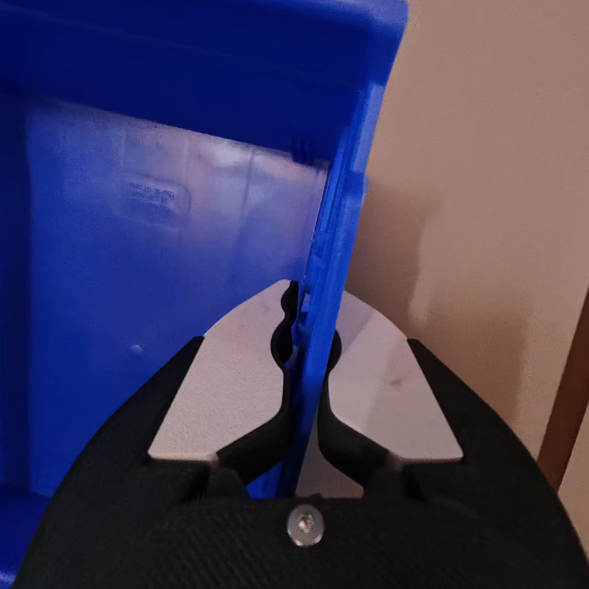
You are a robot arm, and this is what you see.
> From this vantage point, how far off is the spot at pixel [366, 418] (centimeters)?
7.0 cm.
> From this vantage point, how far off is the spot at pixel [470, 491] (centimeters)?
5.6 cm.
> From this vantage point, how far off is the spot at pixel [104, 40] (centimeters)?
10.8 cm.
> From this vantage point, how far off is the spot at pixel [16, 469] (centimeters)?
21.8 cm.
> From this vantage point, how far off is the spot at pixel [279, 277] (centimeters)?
17.9 cm.
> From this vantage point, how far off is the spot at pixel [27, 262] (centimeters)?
19.4 cm.
